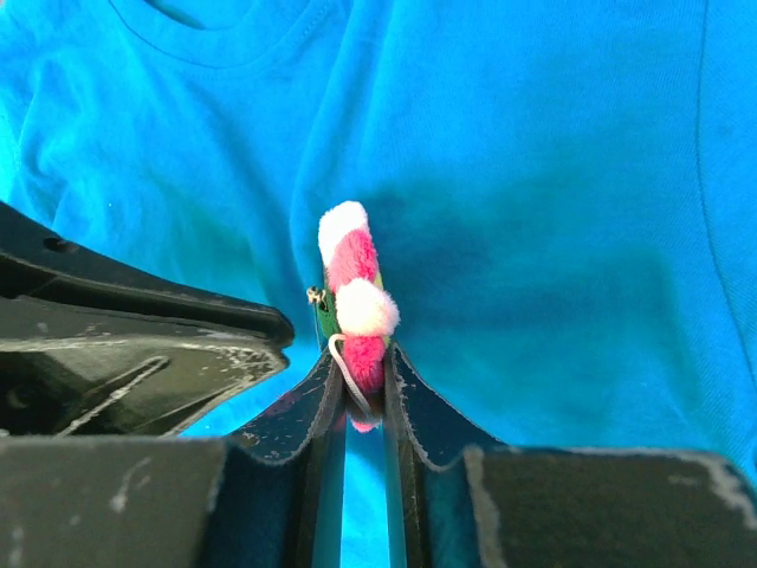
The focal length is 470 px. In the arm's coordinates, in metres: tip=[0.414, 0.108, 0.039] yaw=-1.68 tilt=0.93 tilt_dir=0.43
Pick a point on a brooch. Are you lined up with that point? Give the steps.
Brooch: at (355, 302)
Where the gripper would land, going straight down: (396, 340)
Gap right in the image ≈ 0.015 m (measured parallel to the ground, though from here the point appears left of the landing spot)
Gap up in the image ≈ 0.021 m
Image right, in the arm's axes = (cos(yaw), sin(yaw)) = (cos(-1.68), sin(-1.68)) = (-0.109, -0.994)
Image up, in the arm's axes = (-sin(yaw), cos(yaw)) = (0.994, -0.109)
Move = gap right × image right + gap up × image up = 0.015 × (-0.109, -0.994) + 0.021 × (0.994, -0.109) = (0.019, -0.017) m
Target = tip + move = (0.414, 0.108) + (0.019, -0.017) = (0.433, 0.091) m
Length of the move = √(0.019² + (-0.017)²) = 0.025 m
Lined up (within 0.02 m)? 0.025 ≥ 0.02, so no
